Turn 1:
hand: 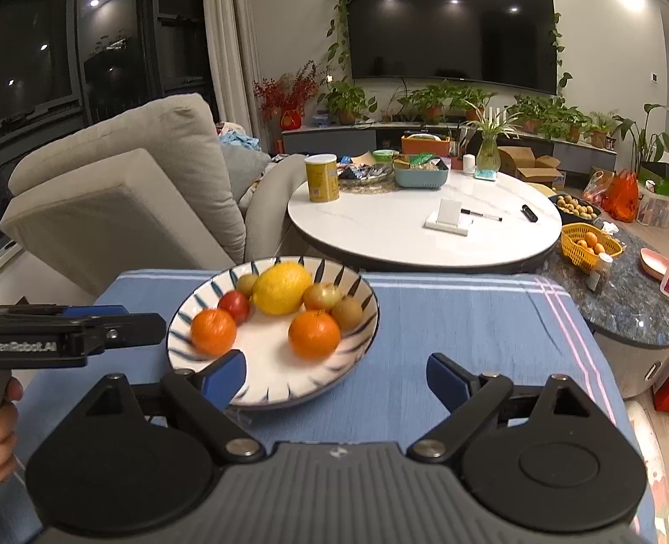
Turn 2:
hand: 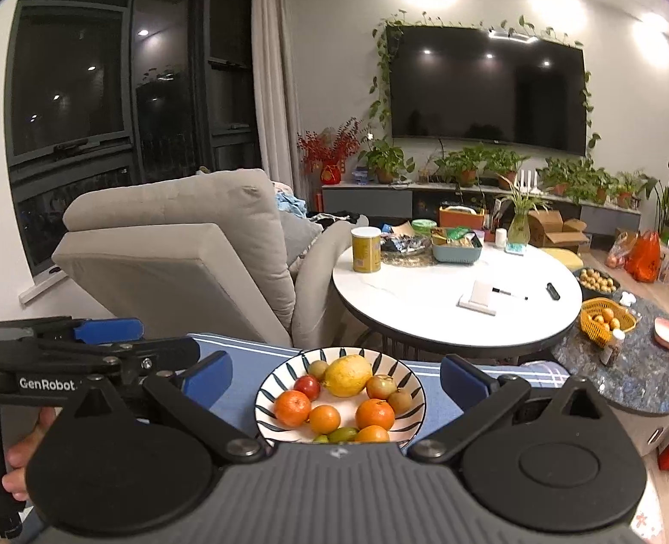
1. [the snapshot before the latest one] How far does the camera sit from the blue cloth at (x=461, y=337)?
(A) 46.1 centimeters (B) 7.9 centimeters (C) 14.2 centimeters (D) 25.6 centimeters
(D) 25.6 centimeters
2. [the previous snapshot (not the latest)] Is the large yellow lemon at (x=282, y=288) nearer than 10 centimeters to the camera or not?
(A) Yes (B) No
(B) No
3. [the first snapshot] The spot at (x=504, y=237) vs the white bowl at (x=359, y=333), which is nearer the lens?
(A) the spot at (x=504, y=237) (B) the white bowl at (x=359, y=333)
(B) the white bowl at (x=359, y=333)
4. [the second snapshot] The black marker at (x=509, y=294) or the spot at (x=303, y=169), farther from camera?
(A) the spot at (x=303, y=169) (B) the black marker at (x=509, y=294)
(A) the spot at (x=303, y=169)
